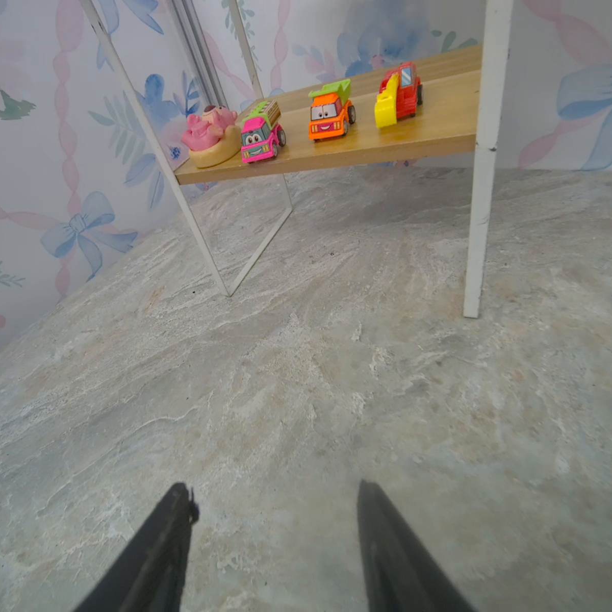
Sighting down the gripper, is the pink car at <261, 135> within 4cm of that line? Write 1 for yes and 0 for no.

0

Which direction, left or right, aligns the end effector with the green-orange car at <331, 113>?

right

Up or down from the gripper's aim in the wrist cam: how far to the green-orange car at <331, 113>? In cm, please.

9.3 up

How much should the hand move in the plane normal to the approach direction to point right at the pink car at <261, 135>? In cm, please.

0.7 left, 7.7 up

